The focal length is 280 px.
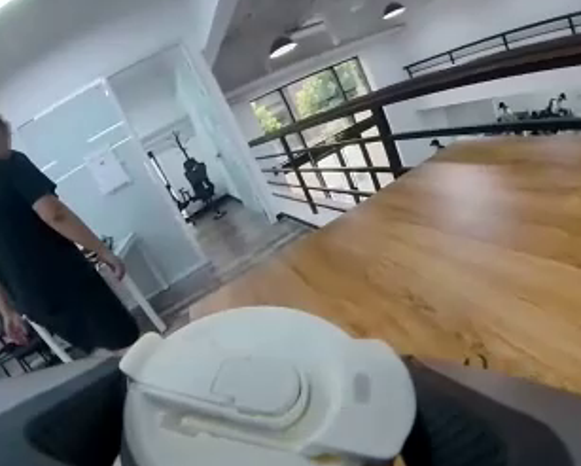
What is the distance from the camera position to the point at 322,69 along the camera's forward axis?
5.179 meters

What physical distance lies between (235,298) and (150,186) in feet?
8.661

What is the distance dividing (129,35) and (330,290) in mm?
3257

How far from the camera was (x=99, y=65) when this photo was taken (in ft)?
7.412

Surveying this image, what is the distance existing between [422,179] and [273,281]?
474 mm

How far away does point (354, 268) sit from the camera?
0.531 m

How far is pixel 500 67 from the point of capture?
674 mm

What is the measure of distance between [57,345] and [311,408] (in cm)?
285.5

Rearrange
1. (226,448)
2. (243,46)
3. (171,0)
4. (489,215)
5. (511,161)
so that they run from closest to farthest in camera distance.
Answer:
1. (226,448)
2. (489,215)
3. (511,161)
4. (171,0)
5. (243,46)

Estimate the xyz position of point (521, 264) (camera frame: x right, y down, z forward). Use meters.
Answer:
(0.327, 0.045, 0.351)

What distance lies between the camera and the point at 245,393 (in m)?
0.071

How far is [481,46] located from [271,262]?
6.127 meters

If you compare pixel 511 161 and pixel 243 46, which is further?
pixel 243 46

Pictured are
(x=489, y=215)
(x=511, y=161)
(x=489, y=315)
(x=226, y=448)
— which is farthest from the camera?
(x=511, y=161)

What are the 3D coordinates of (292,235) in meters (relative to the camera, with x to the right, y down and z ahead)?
(0.021, 0.028, 2.774)

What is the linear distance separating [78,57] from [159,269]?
2.451 m

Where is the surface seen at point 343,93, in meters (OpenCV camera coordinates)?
(1.138, -2.868, 5.552)

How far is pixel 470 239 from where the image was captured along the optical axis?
1.473 ft

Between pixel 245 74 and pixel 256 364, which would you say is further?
pixel 245 74

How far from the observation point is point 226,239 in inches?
139.88

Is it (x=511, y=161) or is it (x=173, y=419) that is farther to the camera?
(x=511, y=161)

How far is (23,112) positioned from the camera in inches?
80.98

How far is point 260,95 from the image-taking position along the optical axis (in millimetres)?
4892
